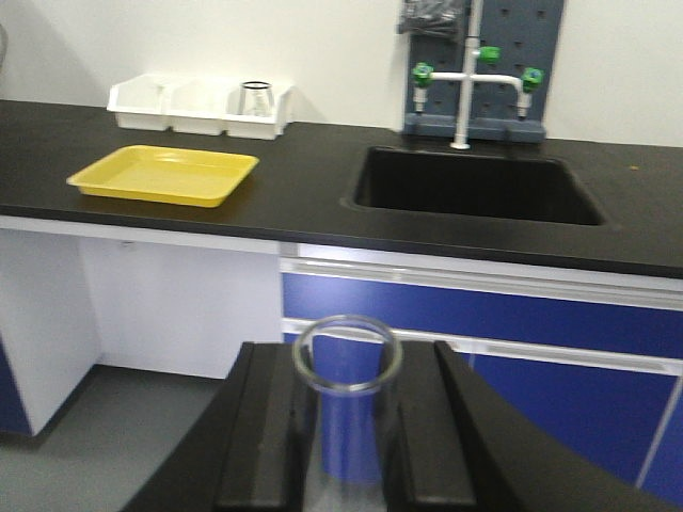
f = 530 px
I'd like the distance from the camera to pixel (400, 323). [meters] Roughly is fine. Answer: It's 1.1 meters away.
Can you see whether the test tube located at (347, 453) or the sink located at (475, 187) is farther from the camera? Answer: Farther: the sink
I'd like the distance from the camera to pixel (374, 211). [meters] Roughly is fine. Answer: That's 1.1 meters.
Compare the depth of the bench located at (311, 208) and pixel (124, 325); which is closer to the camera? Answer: The bench located at (311, 208) is closer to the camera.
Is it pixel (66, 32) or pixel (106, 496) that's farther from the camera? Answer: Pixel (66, 32), it's more distant.
